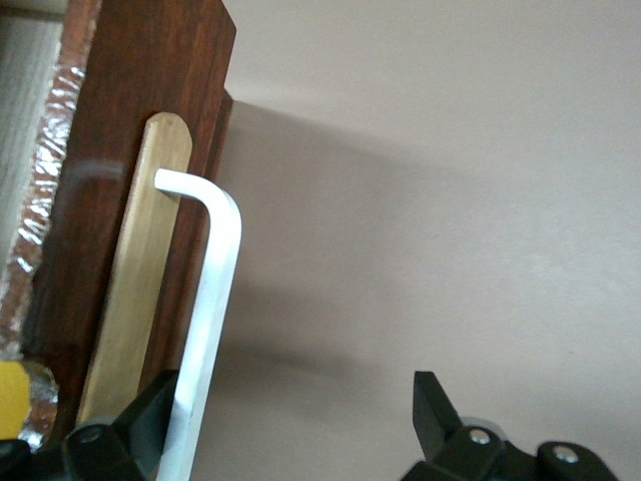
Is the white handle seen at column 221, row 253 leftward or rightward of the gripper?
Left!
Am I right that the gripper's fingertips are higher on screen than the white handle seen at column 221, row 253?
No.
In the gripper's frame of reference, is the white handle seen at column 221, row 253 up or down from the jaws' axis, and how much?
The white handle seen at column 221, row 253 is 6.2 cm up.
